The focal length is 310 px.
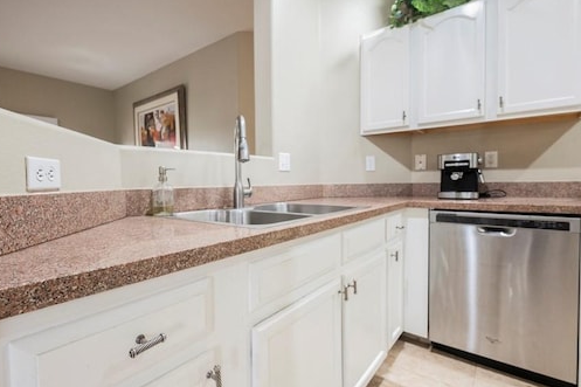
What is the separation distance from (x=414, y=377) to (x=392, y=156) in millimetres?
1469

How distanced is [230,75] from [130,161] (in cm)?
228

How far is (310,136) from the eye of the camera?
219 cm

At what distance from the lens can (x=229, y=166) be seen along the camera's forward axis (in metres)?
1.59

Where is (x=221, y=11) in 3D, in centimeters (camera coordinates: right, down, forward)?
(-63, -164, 274)

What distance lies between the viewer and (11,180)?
589mm

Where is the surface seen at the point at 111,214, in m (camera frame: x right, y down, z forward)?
(-0.61, 0.07, 1.01)

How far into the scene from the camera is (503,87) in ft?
6.10

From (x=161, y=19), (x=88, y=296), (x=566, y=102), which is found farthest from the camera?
(x=161, y=19)

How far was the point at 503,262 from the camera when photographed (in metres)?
1.67

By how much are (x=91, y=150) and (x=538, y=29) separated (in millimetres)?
2218

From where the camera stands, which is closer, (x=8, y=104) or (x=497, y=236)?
(x=497, y=236)

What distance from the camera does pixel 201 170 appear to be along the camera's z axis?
57.4 inches

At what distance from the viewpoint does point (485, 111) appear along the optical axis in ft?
6.30

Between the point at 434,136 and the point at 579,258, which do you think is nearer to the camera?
the point at 579,258

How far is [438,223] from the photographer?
183 cm

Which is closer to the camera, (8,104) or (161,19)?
(161,19)

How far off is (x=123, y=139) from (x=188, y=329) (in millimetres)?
4985

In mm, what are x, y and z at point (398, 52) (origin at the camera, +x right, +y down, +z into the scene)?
(713, -957, 2168)

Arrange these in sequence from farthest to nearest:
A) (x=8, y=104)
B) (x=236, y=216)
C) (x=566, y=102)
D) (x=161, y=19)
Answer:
1. (x=8, y=104)
2. (x=161, y=19)
3. (x=566, y=102)
4. (x=236, y=216)

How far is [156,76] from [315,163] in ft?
9.95

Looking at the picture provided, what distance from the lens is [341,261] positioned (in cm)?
120

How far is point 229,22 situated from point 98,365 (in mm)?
3156
